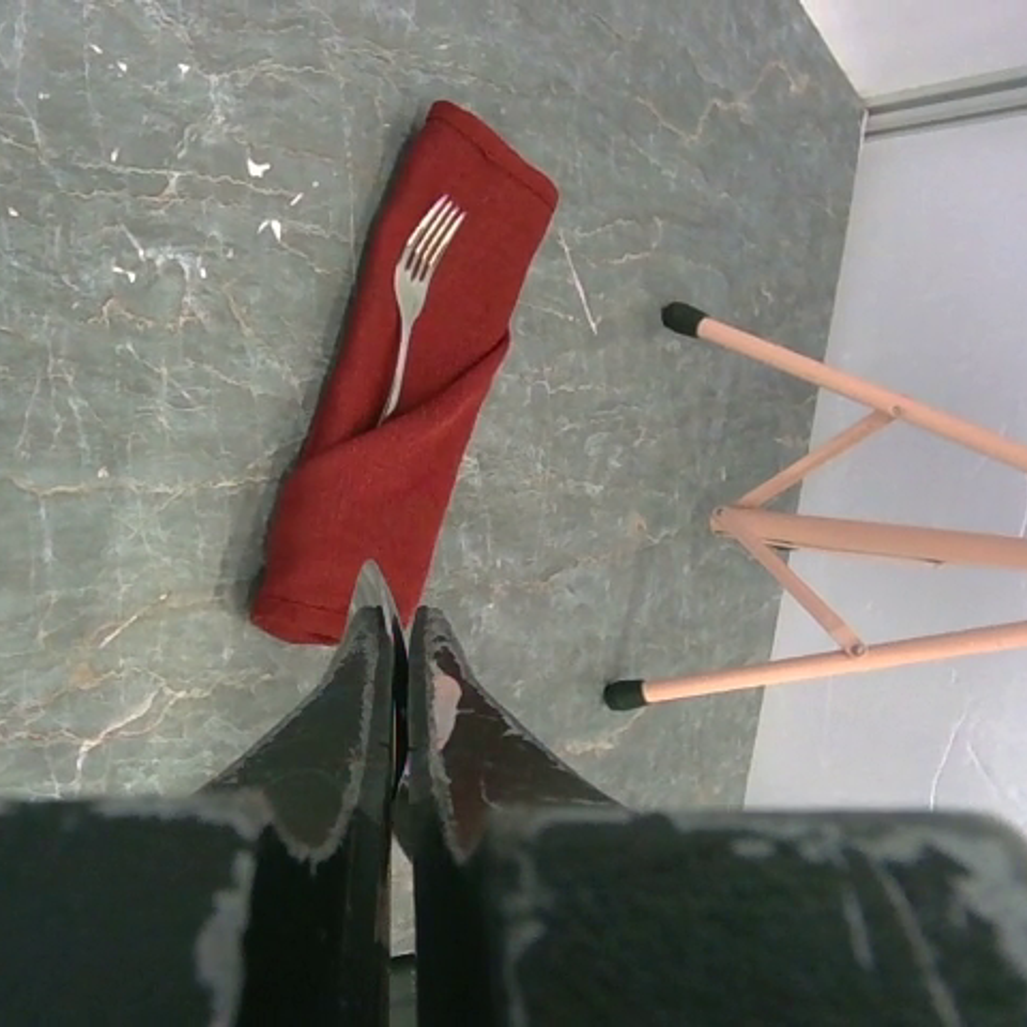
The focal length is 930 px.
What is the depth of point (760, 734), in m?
0.801
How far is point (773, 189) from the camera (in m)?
0.714
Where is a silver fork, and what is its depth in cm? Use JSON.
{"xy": [428, 240], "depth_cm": 43.3}
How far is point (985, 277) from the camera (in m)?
0.779
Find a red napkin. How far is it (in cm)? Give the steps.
Position in the image: (364, 493)
Opposite edges: (316, 643), (494, 132)
Apparent size = sqrt((494 - 316)^2 + (643 - 132)^2) = 541 px
Physical size: about 25.0 cm
Depth = focal length * physical size / apparent size = 930 * 25.0 / 541 = 43.0 cm
